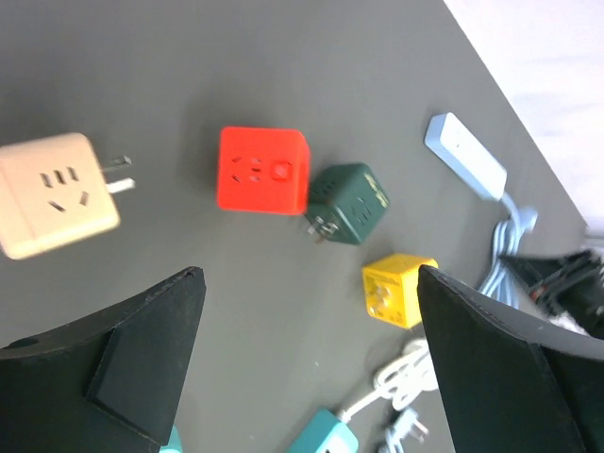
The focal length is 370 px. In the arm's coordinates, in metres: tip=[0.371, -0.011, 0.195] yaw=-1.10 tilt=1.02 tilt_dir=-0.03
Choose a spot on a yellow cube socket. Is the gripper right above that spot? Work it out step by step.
Yellow cube socket: at (391, 277)
Where the gripper would land: (172, 247)
Offset right in the picture: about 0.209 m
Offset up in the picture: about -0.040 m
Picture right, in the arm's axes = (cos(yaw), sin(yaw)) = (cos(-1.10), sin(-1.10)) = (0.454, -0.891)
Picture up, in the arm's axes = (-sin(yaw), cos(yaw)) = (0.891, 0.454)
Move = offset right * picture right + offset up * picture up = 0.209 * (0.454, -0.891) + (-0.040) * (0.891, 0.454) = (0.059, -0.204) m
Target = tip + move = (0.371, -0.011) + (0.059, -0.204) = (0.430, -0.215) m
Length of the move = sqrt(0.059^2 + (-0.204)^2) = 0.212 m
Lined up (within 0.02 m)? 0.212 >= 0.02, so no
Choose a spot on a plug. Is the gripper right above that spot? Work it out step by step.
Plug: at (58, 203)
Where the gripper would land: (172, 247)
Offset right in the picture: about -0.079 m
Offset up in the picture: about 0.032 m
Picture right, in the arm's axes = (cos(yaw), sin(yaw)) = (cos(-1.10), sin(-1.10)) = (0.454, -0.891)
Picture up, in the arm's axes = (-sin(yaw), cos(yaw)) = (0.891, 0.454)
Move = offset right * picture right + offset up * picture up = -0.079 * (0.454, -0.891) + 0.032 * (0.891, 0.454) = (-0.007, 0.085) m
Target = tip + move = (0.371, -0.011) + (-0.007, 0.085) = (0.364, 0.074) m
Length of the move = sqrt((-0.007)^2 + 0.085^2) = 0.085 m
Lined up (within 0.02 m)? 0.085 >= 0.02, so no
